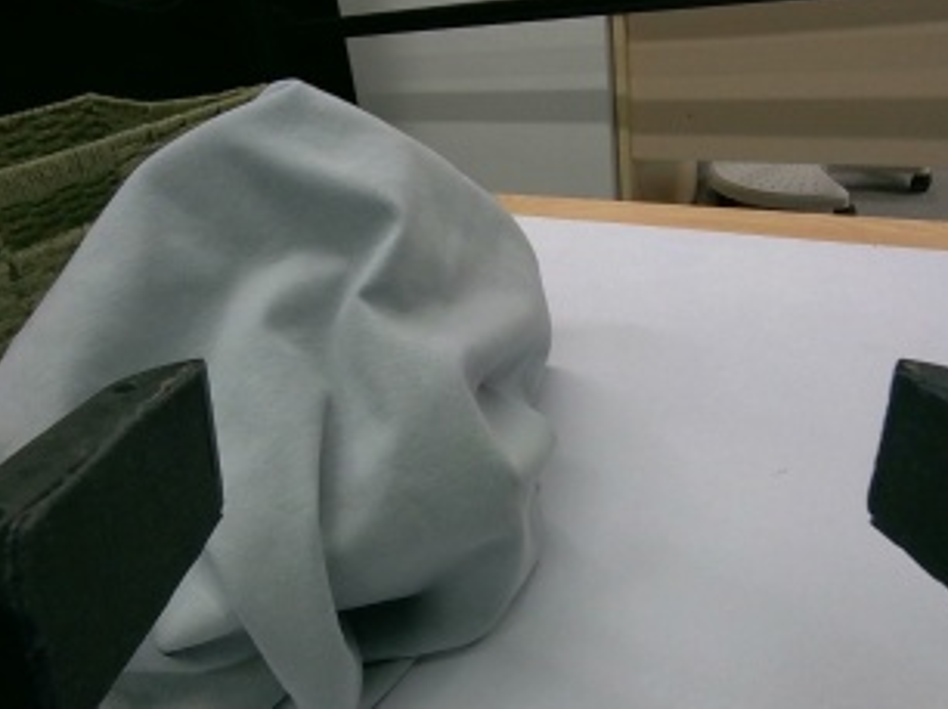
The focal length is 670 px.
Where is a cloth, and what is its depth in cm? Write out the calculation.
Location: (298, 255)
Edges: (65, 273), (506, 603)
Span in pixels = sqrt((506 - 65)^2 + (603 - 273)^2) = 551 px
Real span: about 16.2 cm
Distance = focal length * real span / span in pixels = 670 * 16.2 / 551 = 19.7 cm
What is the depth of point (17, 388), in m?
0.18
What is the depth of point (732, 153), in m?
1.46
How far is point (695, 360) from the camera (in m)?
0.33
